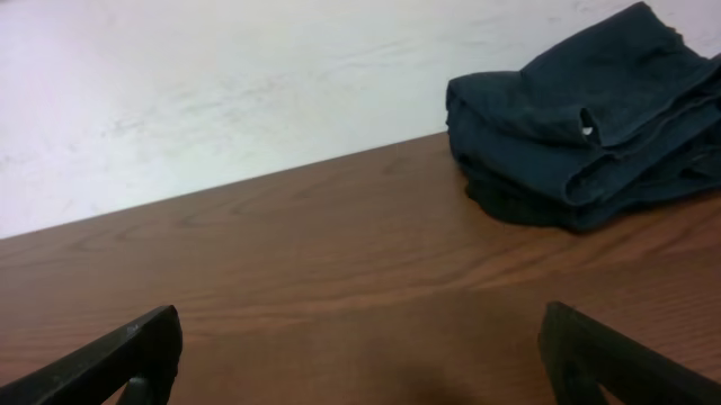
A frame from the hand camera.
At what distance from the camera does the spot at pixel (606,25) appear?
[A] 90 cm [B] 20 cm [C] 43 cm [D] 191 cm
C
At what distance from the camera does the spot at pixel (534,223) appear?
[A] 35 cm [B] 19 cm [C] 66 cm [D] 10 cm
A
At what distance from the camera does the spot at pixel (633,223) appear?
[A] 55 cm [B] 160 cm [C] 94 cm [D] 33 cm
D
At what distance from the camera does the spot at pixel (442,240) appear?
[A] 24 cm [B] 38 cm [C] 15 cm
B
At what distance from the camera does the spot at pixel (215,277) appear?
[A] 42 cm [B] 19 cm [C] 12 cm [D] 28 cm
A
At what distance from the camera does the spot at pixel (132,168) appear?
[A] 32 cm [B] 132 cm [C] 64 cm [D] 15 cm
C
How far is the spot at pixel (582,242) from me, looking through this camera?
[A] 32 cm [B] 89 cm [C] 53 cm [D] 19 cm
A
how far the spot at pixel (633,223) from the spot at pixel (442,240)
[A] 17 cm [B] 73 cm [C] 45 cm [D] 28 cm
A
